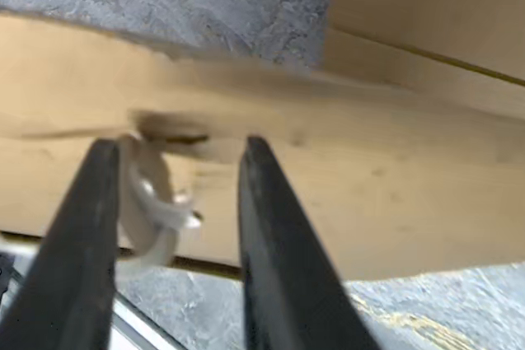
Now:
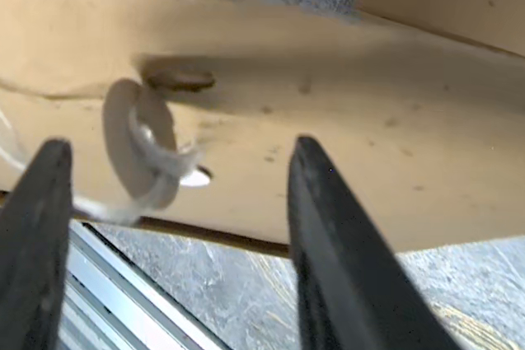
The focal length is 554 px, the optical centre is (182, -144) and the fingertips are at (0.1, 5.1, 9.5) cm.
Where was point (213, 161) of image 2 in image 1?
[205, 205]
